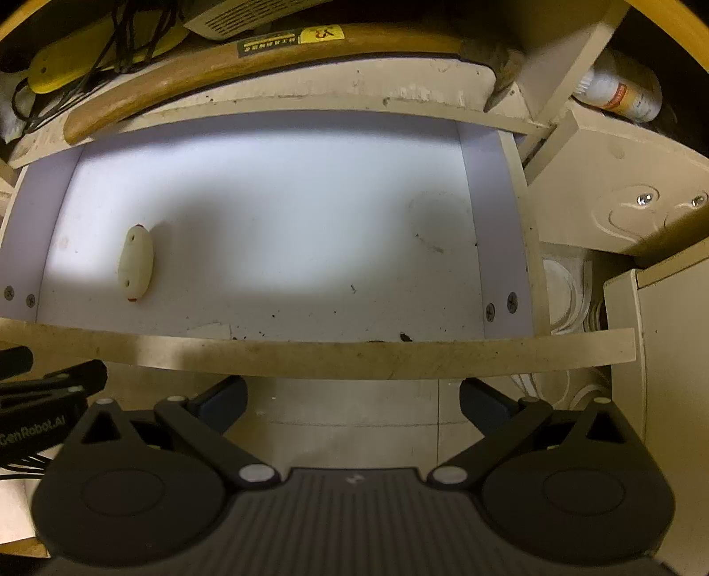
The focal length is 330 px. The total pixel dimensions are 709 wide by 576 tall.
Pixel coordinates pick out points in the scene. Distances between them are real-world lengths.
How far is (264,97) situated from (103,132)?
121 millimetres

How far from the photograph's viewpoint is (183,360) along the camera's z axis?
0.119 metres

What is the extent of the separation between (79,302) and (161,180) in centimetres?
13.2

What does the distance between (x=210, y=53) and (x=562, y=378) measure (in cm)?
43.0

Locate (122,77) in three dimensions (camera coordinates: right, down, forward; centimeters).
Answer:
(-18.7, -17.9, 17.2)

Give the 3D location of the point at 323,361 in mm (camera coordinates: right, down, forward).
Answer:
(-11, 23, 117)

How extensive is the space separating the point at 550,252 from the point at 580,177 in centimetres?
19.3

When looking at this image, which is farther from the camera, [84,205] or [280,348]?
[84,205]

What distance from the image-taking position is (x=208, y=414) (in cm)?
9.7

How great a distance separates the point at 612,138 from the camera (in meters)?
0.132

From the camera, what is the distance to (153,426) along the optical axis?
0.237 ft

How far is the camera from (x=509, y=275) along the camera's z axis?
185 mm

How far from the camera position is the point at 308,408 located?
0.303 metres

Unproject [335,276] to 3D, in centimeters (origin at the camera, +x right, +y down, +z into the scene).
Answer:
(-1.2, -1.5, 23.0)

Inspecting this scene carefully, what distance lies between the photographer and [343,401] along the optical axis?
305 millimetres

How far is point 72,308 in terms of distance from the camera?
21.4cm

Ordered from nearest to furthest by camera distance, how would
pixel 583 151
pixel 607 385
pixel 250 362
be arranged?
1. pixel 250 362
2. pixel 583 151
3. pixel 607 385

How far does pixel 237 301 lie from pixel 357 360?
0.136m

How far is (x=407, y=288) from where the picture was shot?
230 mm

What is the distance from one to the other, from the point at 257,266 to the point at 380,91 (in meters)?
0.144

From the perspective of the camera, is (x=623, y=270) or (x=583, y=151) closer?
(x=583, y=151)

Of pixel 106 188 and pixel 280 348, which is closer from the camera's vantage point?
pixel 280 348

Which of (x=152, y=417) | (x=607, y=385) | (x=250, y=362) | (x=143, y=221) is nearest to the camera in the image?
(x=152, y=417)
